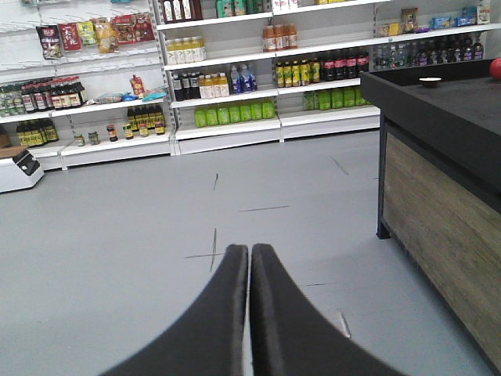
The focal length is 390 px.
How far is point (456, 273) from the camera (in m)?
1.14
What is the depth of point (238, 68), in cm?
328.3
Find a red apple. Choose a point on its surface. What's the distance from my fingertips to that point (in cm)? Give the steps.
Where the fingertips would meet: at (248, 274), depth ≈ 12.0 cm
Red apple: at (495, 68), depth ≈ 148.5 cm
Forward = object depth - fingertip depth = 148.5 - 12.0 = 136.5 cm
Right of the fingertips ≈ 94.3 cm
Down from the fingertips ≈ -44.7 cm
Straight-line distance = sqrt(forward^2 + right^2 + down^2) = sqrt(136.5^2 + 94.3^2 + (-44.7)^2) = 171.8 cm
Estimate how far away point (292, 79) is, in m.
3.27
